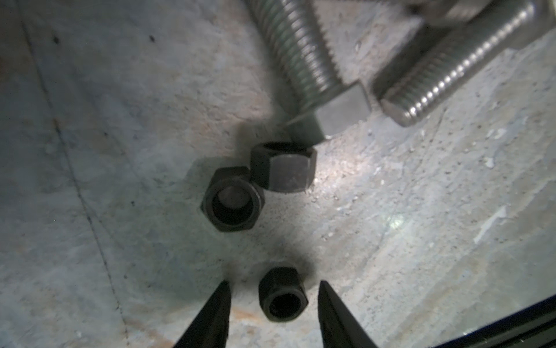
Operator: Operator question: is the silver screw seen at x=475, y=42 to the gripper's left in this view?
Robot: No
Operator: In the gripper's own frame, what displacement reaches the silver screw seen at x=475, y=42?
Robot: Right: 0.060 m; up: 0.095 m; forward: 0.006 m
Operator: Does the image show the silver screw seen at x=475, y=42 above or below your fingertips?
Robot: Above
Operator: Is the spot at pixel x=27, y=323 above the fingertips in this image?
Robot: No
